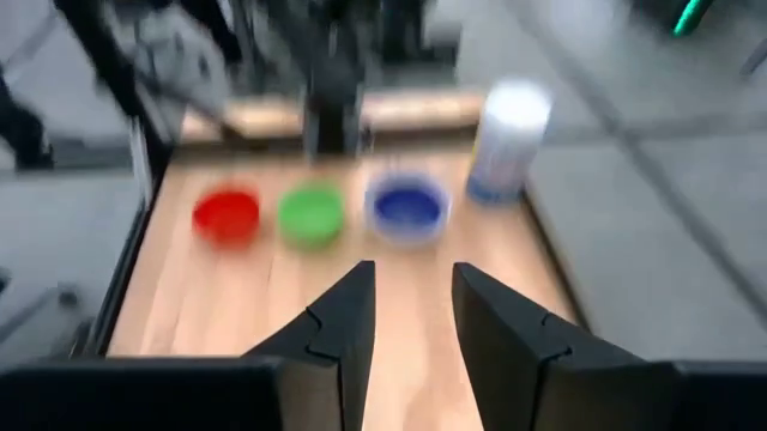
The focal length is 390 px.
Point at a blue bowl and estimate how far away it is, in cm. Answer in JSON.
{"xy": [405, 198], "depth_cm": 73.5}
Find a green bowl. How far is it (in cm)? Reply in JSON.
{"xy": [309, 211], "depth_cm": 73.8}
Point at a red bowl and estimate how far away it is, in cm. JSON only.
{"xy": [224, 217], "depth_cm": 73.2}
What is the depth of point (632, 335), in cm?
152.5
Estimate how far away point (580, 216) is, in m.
1.914
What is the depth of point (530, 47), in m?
2.998
